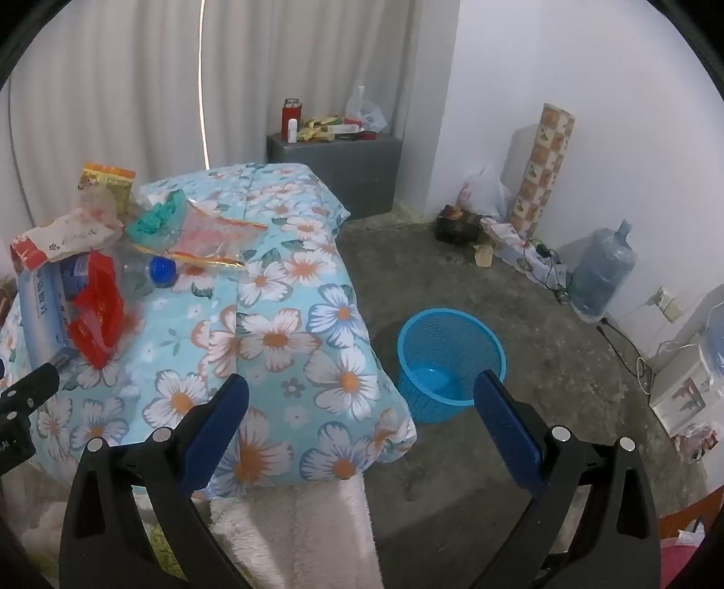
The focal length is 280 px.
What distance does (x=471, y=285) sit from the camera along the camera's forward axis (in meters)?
1.109

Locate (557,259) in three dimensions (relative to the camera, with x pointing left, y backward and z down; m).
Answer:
(-1.058, -1.200, -0.212)

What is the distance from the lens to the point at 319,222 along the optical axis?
1.312 ft

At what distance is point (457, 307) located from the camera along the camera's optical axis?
3.306ft

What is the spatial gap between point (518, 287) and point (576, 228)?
0.554m

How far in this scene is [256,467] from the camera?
171 mm

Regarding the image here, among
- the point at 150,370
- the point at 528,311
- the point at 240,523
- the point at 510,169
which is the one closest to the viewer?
the point at 240,523

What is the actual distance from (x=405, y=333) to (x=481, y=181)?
1.166 meters

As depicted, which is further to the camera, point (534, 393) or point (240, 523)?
point (534, 393)

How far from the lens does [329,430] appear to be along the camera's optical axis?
200mm

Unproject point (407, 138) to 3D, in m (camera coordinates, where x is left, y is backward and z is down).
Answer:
(-0.264, -1.316, -0.871)

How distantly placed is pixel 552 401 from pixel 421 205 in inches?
44.74

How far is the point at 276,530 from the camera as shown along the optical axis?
6.55 inches

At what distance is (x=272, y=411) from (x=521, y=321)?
106.6 centimetres

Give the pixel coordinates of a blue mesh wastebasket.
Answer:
[450,362]

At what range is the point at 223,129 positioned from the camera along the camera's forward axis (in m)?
0.940

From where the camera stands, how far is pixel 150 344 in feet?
0.704
